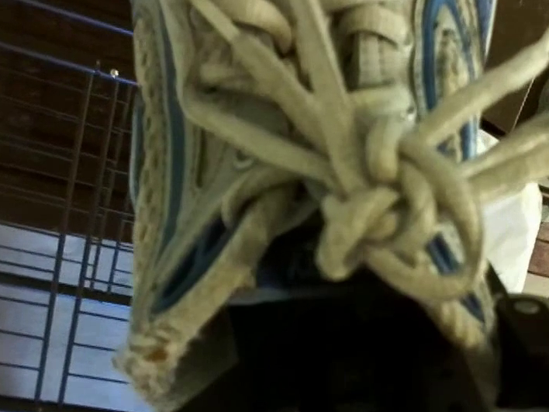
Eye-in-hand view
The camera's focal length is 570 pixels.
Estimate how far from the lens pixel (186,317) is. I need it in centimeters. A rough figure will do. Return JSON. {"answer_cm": 11}
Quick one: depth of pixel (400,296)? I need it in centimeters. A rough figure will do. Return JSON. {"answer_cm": 11}
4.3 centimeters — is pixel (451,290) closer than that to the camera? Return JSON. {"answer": false}
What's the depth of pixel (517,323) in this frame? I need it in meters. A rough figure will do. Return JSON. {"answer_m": 0.12}
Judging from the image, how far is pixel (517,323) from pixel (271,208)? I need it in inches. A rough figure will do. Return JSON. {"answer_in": 2}
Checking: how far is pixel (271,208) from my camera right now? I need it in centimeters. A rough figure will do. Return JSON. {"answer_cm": 11}
